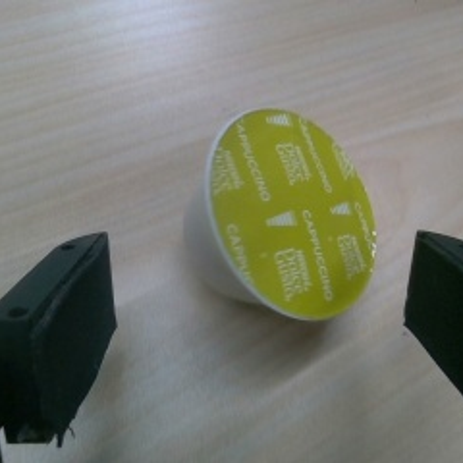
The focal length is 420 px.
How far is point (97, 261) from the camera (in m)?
0.088
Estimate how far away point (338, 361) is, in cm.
12.2
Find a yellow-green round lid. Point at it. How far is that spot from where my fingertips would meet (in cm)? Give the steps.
Where the fingertips would meet: at (255, 259), depth ≈ 11.4 cm
Yellow-green round lid: at (290, 205), depth ≈ 10.1 cm
Ahead = object depth - fingertip depth = 10.1 - 11.4 = -1.3 cm
Right of the fingertips ≈ 0.7 cm
Down from the fingertips ≈ -1.4 cm
Distance = √(ahead² + right² + down²) = √((-1.3)² + 0.7² + (-1.4)²) = 2.0 cm
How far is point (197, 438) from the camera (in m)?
0.109
